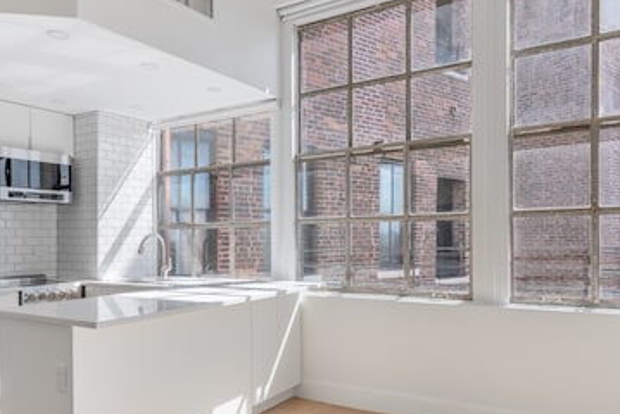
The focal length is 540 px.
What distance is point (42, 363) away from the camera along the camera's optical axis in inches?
97.3

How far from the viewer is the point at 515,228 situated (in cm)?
349

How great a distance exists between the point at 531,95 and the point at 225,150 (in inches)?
101

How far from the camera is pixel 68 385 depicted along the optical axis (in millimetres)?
2354

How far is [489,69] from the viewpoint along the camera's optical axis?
3.58m

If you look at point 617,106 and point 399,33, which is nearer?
point 617,106

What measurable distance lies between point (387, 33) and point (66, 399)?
3214mm

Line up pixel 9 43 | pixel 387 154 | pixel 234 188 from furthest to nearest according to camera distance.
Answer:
pixel 234 188, pixel 387 154, pixel 9 43

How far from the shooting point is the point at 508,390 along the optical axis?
3.33 m

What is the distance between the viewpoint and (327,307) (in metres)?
4.06

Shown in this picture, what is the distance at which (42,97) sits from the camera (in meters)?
4.35

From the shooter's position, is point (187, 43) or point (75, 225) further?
point (75, 225)

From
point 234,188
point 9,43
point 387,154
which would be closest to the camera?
point 9,43

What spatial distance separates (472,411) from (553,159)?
5.49ft

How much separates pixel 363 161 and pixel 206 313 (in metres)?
1.71

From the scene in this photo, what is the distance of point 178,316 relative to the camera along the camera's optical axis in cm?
295

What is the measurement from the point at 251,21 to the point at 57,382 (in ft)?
9.54

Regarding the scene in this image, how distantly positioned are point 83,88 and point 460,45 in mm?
2749

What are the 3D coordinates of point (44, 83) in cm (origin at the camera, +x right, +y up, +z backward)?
(-193, 89, -398)

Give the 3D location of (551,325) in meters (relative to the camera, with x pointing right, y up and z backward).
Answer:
(1.44, -0.71, -3.22)

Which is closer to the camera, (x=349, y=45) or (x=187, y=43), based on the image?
(x=187, y=43)

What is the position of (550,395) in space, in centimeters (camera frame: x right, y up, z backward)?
(144, -114, -321)

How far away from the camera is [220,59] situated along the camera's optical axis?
12.6 ft
